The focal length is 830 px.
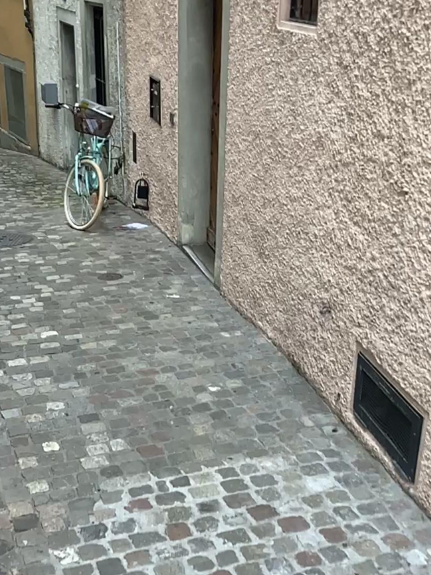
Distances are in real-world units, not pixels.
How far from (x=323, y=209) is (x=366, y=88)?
673 millimetres

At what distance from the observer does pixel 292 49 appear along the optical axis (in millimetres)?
3993

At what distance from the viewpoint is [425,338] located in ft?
9.34

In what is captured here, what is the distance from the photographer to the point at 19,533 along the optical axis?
110 inches

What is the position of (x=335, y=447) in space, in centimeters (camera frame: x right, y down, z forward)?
(50, 67, 339)

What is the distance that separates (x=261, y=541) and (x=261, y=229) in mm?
2212

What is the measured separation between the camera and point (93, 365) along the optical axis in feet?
14.1

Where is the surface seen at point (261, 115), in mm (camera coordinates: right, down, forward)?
(247, -915, 4469)

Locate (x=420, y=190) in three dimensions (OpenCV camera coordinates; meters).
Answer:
(0.71, -0.34, 2.83)

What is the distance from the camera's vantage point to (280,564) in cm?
261

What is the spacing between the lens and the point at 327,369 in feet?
12.3

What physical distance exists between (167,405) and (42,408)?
1.84ft

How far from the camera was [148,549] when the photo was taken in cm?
270

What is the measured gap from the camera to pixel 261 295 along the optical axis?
467cm

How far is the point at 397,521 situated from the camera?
285 centimetres
